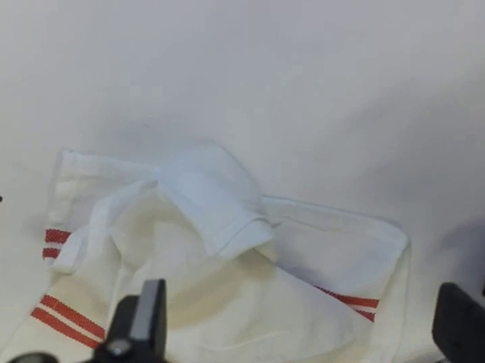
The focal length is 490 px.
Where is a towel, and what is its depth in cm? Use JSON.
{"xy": [278, 266], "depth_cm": 39.8}
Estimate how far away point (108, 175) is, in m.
0.35
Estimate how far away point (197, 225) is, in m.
0.36
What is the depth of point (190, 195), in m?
0.36
